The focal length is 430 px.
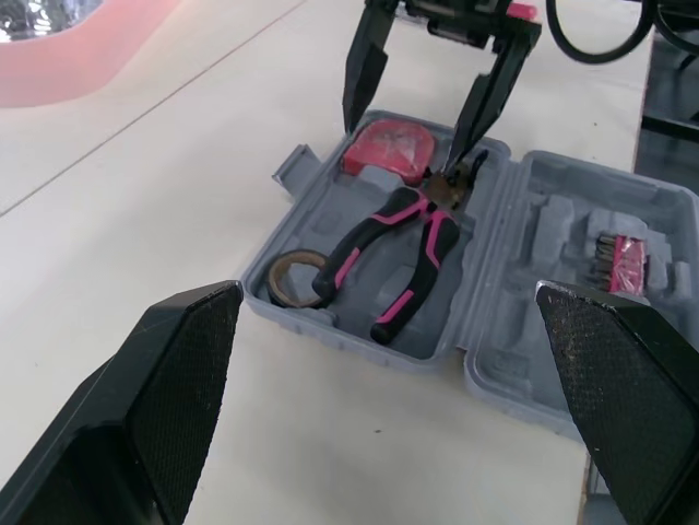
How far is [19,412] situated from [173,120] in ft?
0.82

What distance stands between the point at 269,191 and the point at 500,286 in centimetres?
16.9

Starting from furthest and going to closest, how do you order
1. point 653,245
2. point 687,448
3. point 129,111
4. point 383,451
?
point 129,111 → point 653,245 → point 383,451 → point 687,448

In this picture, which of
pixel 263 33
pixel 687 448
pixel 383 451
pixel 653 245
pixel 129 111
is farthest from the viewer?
pixel 263 33

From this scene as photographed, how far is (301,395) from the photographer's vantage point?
0.696 ft

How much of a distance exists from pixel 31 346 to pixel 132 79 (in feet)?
0.93

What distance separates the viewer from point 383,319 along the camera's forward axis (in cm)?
22.1

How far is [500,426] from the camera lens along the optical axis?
0.669 feet

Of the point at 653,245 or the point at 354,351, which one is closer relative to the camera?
the point at 354,351

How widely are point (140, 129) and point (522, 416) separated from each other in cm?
35.1

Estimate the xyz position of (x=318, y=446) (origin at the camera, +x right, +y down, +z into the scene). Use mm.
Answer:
(-13, 88, 198)

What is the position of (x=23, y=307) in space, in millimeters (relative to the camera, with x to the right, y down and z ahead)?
(-187, 30, 245)

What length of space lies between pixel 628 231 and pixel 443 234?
0.402 ft

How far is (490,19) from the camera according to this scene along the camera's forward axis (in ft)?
0.74

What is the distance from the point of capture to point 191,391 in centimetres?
7.2

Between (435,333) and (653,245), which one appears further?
(653,245)

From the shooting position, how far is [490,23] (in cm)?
22.8

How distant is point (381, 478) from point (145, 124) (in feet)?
1.08

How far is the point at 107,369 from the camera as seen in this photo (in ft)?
0.20

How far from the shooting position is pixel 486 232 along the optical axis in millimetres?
268

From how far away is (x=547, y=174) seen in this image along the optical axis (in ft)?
1.01

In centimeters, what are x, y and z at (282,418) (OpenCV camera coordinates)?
(-3.1, 7.8, 20.5)
